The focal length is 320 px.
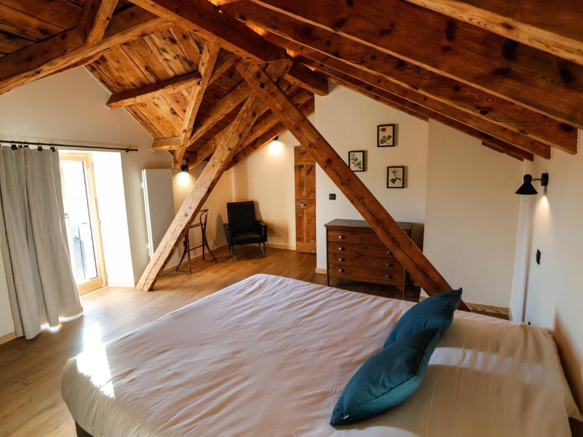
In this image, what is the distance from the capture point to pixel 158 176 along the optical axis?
189 inches

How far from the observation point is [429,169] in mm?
3504

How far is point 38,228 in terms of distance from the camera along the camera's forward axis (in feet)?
10.9

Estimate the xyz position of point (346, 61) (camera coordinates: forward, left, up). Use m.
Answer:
(1.80, -0.32, 0.90)

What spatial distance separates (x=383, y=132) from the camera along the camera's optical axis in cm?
415

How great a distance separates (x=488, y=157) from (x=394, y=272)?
1.67 metres

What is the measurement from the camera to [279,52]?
10.4ft

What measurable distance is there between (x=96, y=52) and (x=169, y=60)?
88 centimetres

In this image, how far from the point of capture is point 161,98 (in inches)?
162

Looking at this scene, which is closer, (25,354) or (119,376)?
(119,376)

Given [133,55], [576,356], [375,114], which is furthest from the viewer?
[375,114]

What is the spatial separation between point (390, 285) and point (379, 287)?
15cm

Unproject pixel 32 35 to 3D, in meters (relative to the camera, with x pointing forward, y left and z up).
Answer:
(2.44, 1.98, 1.40)

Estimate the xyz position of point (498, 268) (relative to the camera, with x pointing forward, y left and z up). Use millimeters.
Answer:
(3388, -2254, -542)

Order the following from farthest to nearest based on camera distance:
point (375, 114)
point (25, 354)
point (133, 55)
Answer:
point (375, 114) > point (133, 55) > point (25, 354)

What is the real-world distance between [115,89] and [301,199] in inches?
132

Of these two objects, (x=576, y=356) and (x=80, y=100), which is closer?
(x=576, y=356)

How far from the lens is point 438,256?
3667 mm

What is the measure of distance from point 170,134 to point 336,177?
2.99 metres

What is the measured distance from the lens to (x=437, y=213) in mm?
3570

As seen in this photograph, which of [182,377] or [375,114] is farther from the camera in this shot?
[375,114]

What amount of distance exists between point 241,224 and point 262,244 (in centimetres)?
81

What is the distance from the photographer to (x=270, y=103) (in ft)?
10.7
